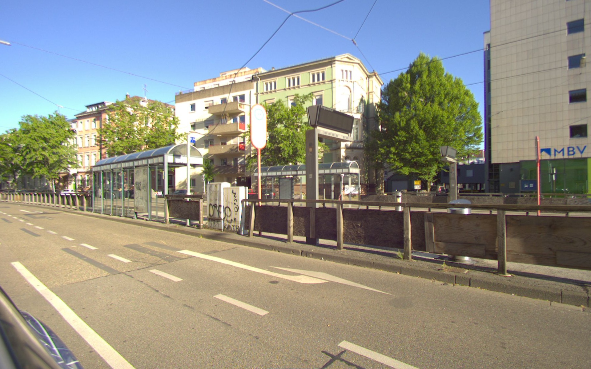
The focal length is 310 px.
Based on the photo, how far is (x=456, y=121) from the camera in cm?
3138

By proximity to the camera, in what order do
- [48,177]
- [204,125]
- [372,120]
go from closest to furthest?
[372,120] < [204,125] < [48,177]

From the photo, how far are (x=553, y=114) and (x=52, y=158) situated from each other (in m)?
70.4

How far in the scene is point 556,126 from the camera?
30231 millimetres

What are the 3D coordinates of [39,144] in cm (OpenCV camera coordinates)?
(-4198, -626, 5136)

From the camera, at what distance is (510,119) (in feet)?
107

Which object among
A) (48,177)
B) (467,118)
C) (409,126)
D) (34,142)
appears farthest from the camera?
(48,177)

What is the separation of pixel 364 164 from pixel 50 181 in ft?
185

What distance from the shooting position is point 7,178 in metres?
75.5

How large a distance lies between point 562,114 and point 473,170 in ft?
118

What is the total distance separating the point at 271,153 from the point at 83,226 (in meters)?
21.7

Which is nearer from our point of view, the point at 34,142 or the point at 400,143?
the point at 400,143

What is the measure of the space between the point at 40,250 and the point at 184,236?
11.1 feet

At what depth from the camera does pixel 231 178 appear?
4244 cm

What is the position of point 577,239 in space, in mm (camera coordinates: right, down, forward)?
(3793, 722, 4063)

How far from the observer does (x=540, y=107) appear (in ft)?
102

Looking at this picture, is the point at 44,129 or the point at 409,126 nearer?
the point at 409,126

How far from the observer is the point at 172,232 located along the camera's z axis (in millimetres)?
9968

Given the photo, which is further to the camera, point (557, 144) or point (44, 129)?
point (44, 129)

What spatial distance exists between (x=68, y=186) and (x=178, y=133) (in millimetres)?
32143

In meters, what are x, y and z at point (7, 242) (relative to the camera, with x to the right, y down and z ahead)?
(-7.98, 1.61, 8.64)

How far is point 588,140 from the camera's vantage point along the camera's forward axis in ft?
94.2

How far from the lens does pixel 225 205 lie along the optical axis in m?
9.19
